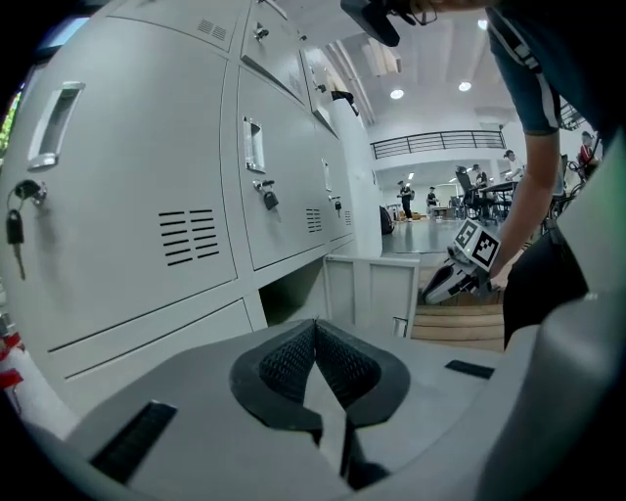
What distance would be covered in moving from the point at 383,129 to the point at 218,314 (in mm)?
8629

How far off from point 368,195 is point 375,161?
23.728 ft

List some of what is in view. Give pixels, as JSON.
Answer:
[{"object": "key", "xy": [15, 232]}]

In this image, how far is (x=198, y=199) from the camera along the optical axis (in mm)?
152

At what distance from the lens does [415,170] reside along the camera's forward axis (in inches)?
233.80

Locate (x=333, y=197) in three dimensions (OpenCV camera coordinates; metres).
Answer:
(0.068, -0.185, 0.503)

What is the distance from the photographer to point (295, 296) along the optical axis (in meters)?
0.556

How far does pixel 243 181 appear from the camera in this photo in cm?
20.9

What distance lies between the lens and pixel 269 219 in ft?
0.844

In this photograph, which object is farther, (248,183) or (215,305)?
(248,183)

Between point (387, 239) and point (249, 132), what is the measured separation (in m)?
1.881

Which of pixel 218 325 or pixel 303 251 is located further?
pixel 303 251

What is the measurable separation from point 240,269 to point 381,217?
8.021 feet

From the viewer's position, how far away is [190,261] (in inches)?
5.70

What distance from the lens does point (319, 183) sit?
0.424 m

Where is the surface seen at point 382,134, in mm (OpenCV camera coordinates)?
(3305, -5512, 5635)

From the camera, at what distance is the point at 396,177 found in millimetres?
6698

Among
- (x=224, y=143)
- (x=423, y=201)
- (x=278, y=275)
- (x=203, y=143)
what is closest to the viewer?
(x=203, y=143)
